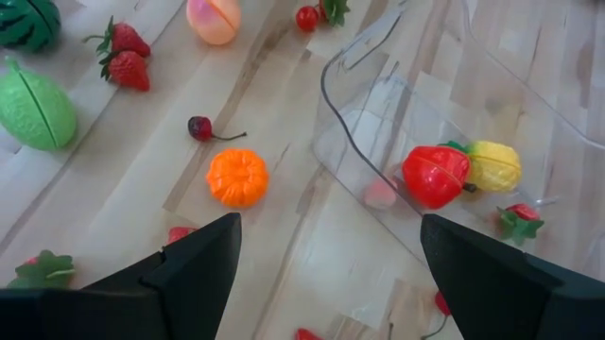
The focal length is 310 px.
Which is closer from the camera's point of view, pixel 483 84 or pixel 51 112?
pixel 51 112

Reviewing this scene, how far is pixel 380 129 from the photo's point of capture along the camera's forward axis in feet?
1.08

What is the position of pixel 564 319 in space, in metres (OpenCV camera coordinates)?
(0.047, 0.027, 0.055)

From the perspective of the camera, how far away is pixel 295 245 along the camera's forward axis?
27.8 centimetres

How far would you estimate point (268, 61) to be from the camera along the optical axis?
33.3 cm

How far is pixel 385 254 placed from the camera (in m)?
0.29

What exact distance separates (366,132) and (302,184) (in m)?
0.09

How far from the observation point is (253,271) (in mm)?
266

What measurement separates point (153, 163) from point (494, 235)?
34.4cm

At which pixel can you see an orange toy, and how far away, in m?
(237, 178), 0.251 m

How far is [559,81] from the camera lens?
15.57 inches

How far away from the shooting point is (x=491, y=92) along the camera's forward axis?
37.2cm

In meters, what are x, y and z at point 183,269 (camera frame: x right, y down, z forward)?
(-0.026, 0.021, 0.066)

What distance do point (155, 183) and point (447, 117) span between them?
316mm

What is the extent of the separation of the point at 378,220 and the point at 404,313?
0.281ft

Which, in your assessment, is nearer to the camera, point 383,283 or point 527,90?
point 383,283

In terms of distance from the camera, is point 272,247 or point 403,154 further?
point 403,154

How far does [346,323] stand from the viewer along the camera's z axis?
26.5cm
